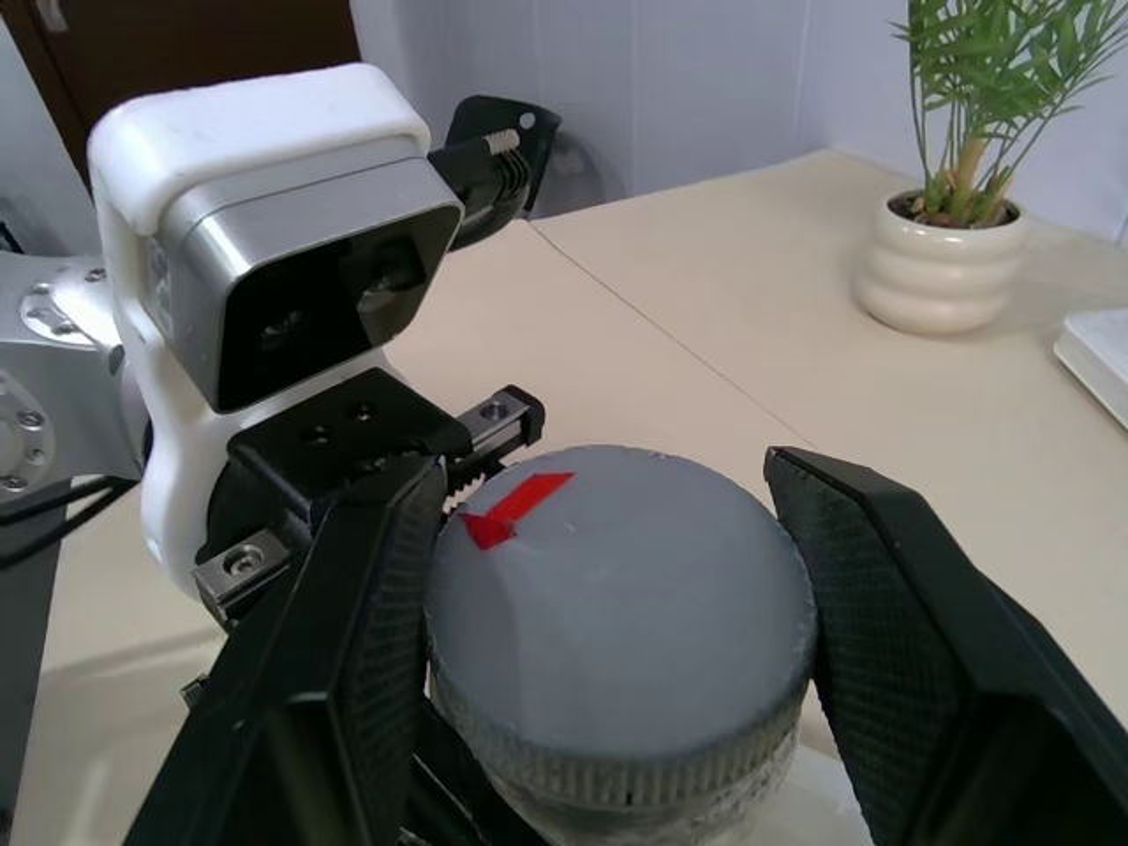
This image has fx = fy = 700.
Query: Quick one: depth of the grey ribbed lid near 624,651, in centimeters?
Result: 7.7
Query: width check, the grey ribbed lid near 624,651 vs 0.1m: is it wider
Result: No
